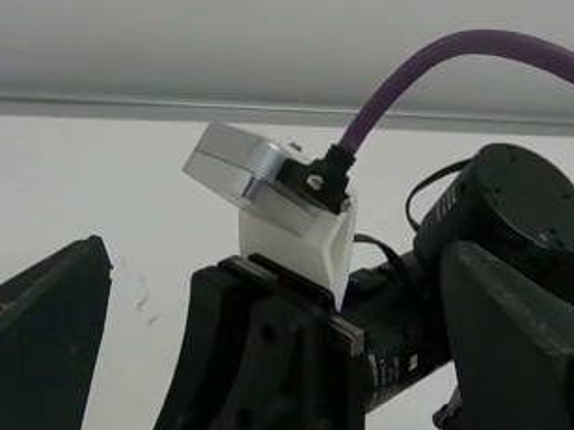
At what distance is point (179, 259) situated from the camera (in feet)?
1.95

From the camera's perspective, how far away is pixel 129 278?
1.874ft

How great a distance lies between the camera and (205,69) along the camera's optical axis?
30.98 inches

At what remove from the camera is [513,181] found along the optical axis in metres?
0.29

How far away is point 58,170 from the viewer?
633mm

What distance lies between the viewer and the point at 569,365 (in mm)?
83

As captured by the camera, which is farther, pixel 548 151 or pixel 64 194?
pixel 548 151

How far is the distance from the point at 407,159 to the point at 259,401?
52.6 centimetres

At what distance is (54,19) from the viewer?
27.68 inches

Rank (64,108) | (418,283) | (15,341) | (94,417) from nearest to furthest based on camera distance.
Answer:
(15,341) → (418,283) → (94,417) → (64,108)

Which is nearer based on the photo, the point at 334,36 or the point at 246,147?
the point at 246,147

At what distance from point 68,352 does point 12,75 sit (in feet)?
2.22

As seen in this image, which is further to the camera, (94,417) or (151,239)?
(151,239)

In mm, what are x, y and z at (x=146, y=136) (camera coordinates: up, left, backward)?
(74, 132, -687)

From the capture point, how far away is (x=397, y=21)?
792 millimetres

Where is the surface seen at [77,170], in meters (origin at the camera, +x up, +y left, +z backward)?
(0.040, 0.182, -0.639)

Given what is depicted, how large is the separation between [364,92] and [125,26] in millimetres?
289

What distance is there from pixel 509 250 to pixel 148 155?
454mm

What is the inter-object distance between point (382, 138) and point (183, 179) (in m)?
0.23

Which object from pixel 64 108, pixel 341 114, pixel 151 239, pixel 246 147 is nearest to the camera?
pixel 246 147

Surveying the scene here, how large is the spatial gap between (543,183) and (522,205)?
0.02m

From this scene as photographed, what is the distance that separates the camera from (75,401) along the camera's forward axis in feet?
0.44

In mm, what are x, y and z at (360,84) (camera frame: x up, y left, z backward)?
(154, -87, -850)
